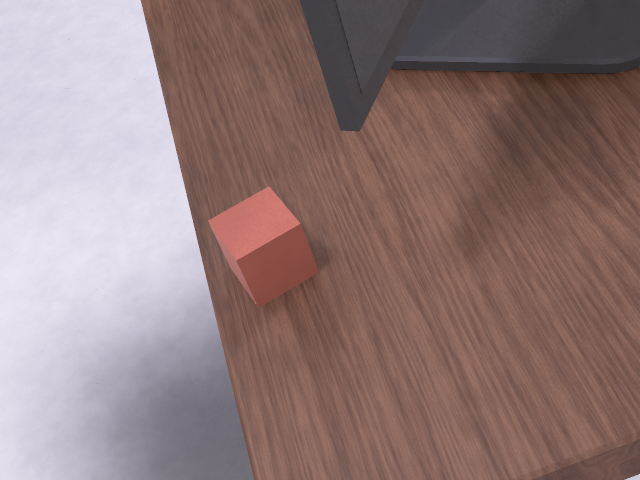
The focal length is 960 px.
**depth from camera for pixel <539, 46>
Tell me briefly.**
Judging by eye, pixel <539, 46> is 53.3 cm from the camera.

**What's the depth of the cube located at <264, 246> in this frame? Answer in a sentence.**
The camera is separated from the cube located at <264, 246> by 44.5 cm.

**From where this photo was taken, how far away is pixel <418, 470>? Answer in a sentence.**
Relative to the camera, pixel <418, 470> sits at a depth of 38.3 cm.

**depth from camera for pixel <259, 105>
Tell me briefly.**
Pixel <259, 105> sits 58.0 cm from the camera.

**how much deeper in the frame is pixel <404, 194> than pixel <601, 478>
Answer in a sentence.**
Pixel <404, 194> is more remote from the camera than pixel <601, 478> by 11.1 cm.

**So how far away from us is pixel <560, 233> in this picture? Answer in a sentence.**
In this image, the depth of pixel <560, 233> is roughly 44.9 cm.

